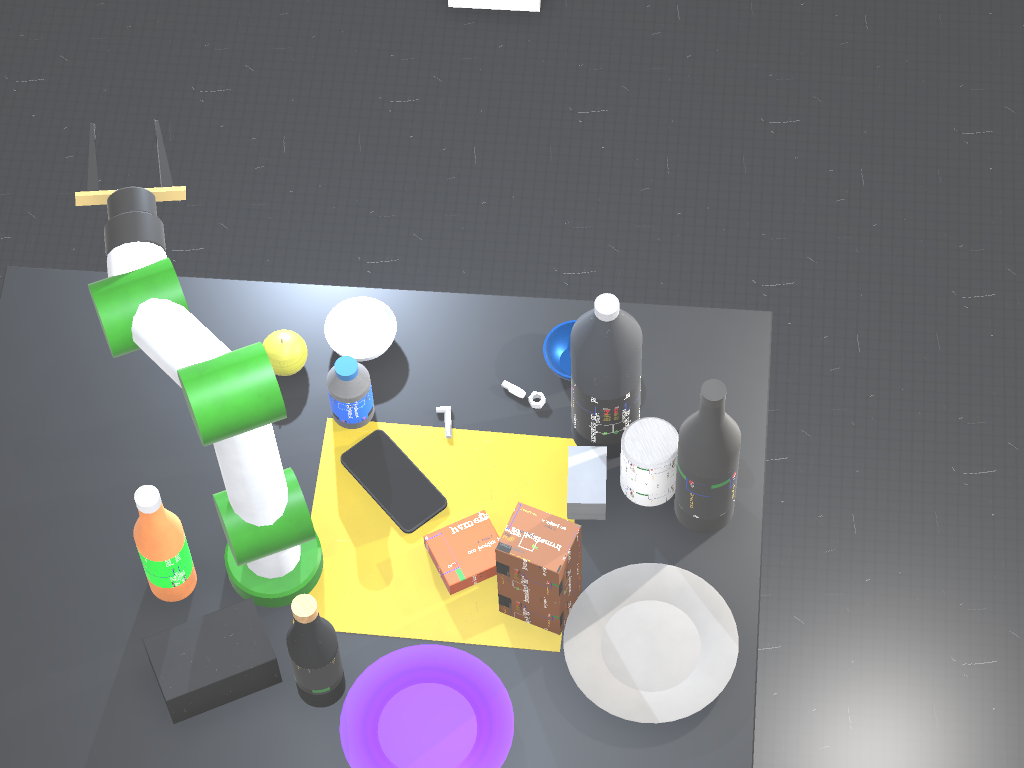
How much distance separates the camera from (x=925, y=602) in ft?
13.071

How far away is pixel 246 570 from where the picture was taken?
332.7cm

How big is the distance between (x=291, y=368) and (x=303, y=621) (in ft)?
1.598

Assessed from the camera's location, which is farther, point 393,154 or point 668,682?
point 393,154

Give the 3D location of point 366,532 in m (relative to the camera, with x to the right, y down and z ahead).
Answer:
(-0.185, 0.189, 3.388)

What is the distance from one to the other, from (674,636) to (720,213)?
47.31 inches

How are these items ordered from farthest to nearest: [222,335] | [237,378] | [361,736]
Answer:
[222,335] > [361,736] > [237,378]

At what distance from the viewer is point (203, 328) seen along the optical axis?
3.096m

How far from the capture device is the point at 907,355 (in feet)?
13.771

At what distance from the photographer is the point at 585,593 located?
3.322m

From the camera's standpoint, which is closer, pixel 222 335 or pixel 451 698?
pixel 451 698

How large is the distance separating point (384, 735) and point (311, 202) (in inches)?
53.13

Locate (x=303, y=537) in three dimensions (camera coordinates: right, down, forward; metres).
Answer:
(-0.253, 0.186, 3.234)

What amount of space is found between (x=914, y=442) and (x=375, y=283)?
89.6 centimetres

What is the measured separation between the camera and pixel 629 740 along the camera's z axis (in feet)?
10.628

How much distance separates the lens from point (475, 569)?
3.328m

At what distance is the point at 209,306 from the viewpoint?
356.4cm
